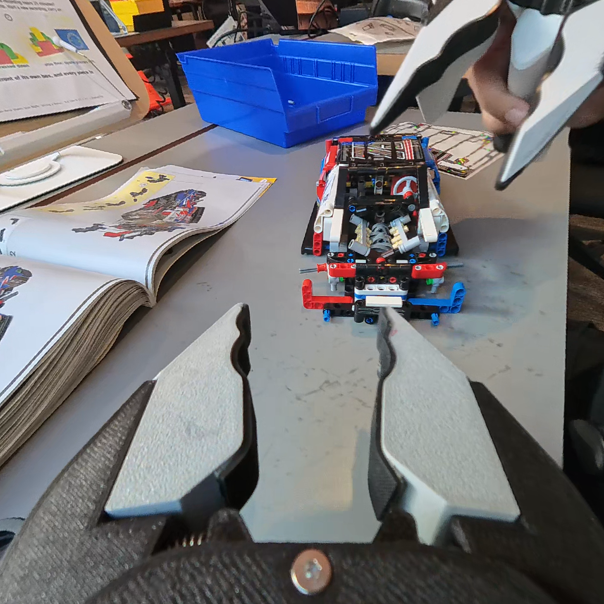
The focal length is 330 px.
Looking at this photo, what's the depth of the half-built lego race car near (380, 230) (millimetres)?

Approx. 288 mm.

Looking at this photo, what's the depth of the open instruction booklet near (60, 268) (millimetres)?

Approx. 271 mm.

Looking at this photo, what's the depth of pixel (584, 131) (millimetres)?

Approx. 310 mm.

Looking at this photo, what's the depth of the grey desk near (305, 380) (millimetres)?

Approx. 215 mm.

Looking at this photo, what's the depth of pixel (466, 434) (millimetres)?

Approx. 72 mm.

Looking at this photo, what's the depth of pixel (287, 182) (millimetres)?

Approx. 460 mm.

